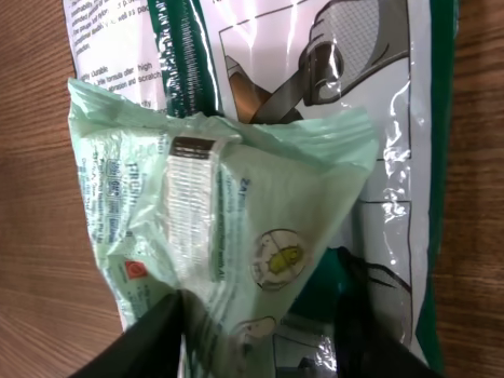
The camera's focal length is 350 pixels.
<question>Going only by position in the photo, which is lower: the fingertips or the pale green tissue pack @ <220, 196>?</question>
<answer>The fingertips</answer>
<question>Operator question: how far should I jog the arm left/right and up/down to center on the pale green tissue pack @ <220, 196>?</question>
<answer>Left by 8 millimeters and up by 39 millimeters</answer>
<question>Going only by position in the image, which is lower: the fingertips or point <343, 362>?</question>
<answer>Point <343, 362></answer>
